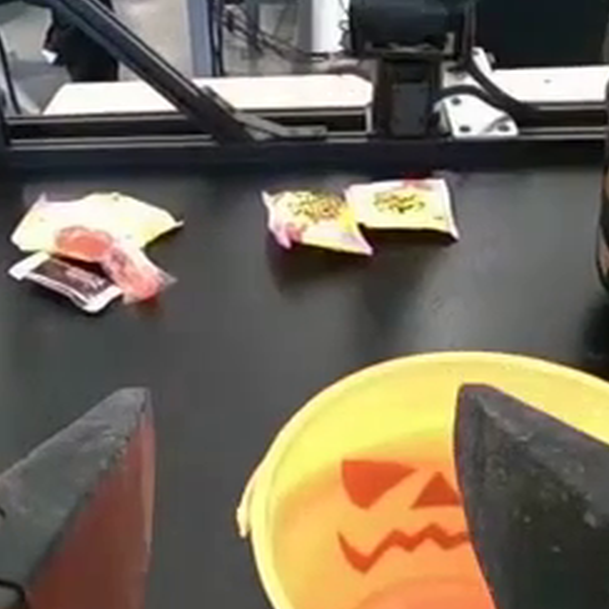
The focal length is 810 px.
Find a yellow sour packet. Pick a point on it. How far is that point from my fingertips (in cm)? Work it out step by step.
Where the fingertips would meet: pixel (297, 437), depth ≈ 10.9 cm
Yellow sour packet: pixel (393, 203), depth ≈ 59.1 cm
Forward = object depth - fingertip depth = 59.1 - 10.9 = 48.2 cm
Right of the fingertips ≈ 11.6 cm
Down from the fingertips ≈ -8.8 cm
Distance = sqrt(forward^2 + right^2 + down^2) = sqrt(48.2^2 + 11.6^2 + (-8.8)^2) = 50.4 cm
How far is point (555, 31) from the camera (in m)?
2.40
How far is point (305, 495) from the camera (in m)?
0.29
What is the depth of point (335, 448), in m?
0.30
